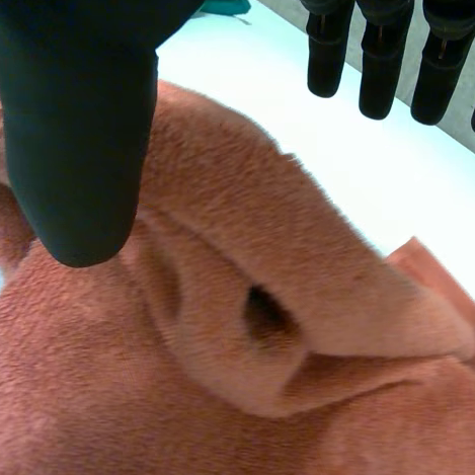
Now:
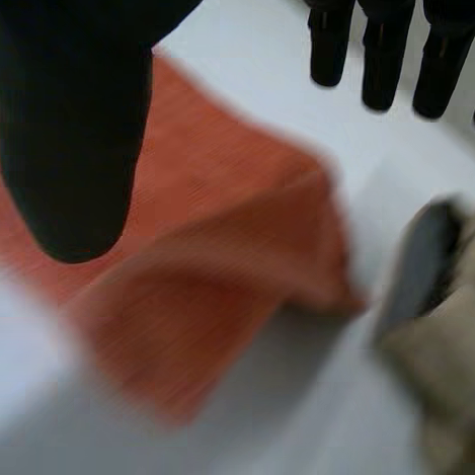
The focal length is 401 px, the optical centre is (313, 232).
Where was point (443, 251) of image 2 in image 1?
out of view
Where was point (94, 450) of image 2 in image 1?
out of view
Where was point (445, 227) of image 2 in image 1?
out of view
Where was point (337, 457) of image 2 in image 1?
out of view
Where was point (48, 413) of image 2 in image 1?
out of view
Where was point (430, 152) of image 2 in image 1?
out of view
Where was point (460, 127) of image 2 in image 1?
out of view
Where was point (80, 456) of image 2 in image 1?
out of view
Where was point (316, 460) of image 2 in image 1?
out of view
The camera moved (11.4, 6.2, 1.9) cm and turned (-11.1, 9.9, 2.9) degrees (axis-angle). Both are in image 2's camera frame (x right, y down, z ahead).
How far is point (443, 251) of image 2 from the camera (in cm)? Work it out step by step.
Match in image 1: out of view, so can't triangulate
Depth ≈ 32.8 cm
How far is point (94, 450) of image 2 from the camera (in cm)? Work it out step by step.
Match in image 1: out of view, so can't triangulate
Depth ≈ 14.5 cm
